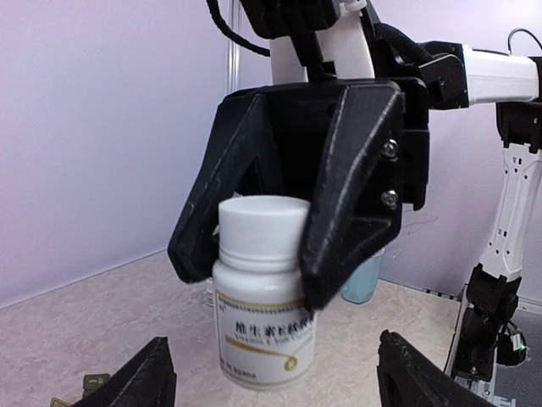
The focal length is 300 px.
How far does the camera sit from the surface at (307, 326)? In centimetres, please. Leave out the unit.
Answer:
8.2
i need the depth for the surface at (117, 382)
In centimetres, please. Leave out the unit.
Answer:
6.2
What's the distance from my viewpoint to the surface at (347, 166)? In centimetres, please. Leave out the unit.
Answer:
8.2
